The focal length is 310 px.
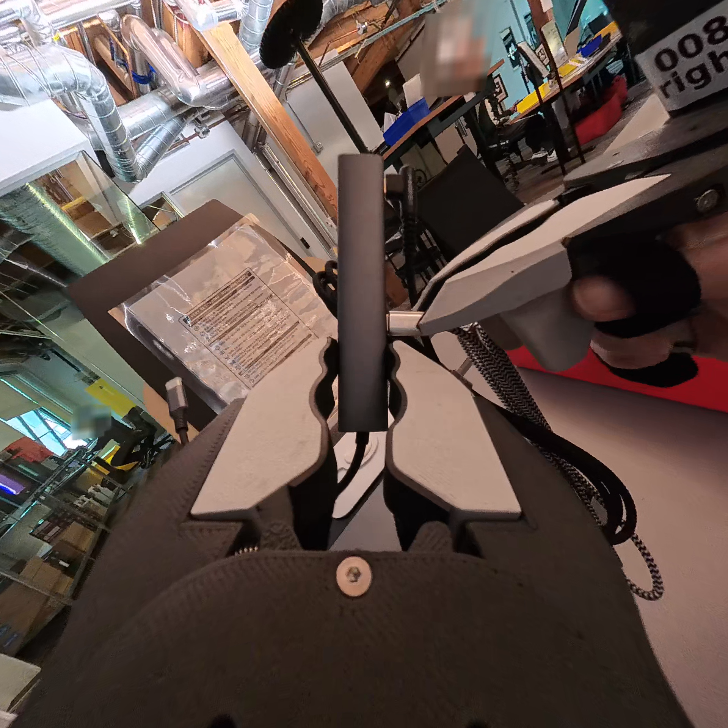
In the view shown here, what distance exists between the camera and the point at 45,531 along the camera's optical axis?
10.297 ft

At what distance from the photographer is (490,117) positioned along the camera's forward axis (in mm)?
3702

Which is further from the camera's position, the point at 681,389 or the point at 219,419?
the point at 681,389

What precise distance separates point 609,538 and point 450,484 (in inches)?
5.63

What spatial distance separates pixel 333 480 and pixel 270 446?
0.072 feet

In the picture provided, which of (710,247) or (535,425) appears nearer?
(710,247)

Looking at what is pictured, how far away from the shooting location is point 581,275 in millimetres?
106

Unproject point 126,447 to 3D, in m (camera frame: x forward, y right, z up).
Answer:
(4.880, -3.801, -1.330)

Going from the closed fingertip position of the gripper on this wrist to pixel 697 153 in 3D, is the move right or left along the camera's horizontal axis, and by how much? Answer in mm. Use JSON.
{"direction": "right", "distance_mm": 112}

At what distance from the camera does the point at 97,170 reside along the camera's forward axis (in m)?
2.142

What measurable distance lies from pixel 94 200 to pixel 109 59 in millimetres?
1198

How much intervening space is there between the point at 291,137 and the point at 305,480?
3351 millimetres

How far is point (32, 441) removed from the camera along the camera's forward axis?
4.001 meters

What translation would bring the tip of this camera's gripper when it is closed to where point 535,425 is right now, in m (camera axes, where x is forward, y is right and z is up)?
(0.002, 0.083, -0.039)

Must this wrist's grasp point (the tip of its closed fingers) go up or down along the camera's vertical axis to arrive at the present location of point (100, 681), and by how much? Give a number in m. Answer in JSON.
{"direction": "down", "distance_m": 0.051}

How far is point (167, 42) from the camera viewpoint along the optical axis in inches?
98.81

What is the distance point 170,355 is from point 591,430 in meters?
0.538

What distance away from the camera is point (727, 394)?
0.881ft

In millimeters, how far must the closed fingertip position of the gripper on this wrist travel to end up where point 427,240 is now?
3052

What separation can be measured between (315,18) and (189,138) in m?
2.554

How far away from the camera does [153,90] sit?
9.482 ft

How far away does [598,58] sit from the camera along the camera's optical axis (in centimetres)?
303.6

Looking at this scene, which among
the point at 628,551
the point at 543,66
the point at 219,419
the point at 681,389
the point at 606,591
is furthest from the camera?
the point at 543,66

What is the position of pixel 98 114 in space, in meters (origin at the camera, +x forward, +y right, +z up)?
(2.120, -1.841, 1.733)

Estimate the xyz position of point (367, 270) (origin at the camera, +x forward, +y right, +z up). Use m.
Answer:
(0.128, 0.002, 0.039)

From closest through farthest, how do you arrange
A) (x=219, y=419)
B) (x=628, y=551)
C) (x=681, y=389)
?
(x=219, y=419), (x=628, y=551), (x=681, y=389)
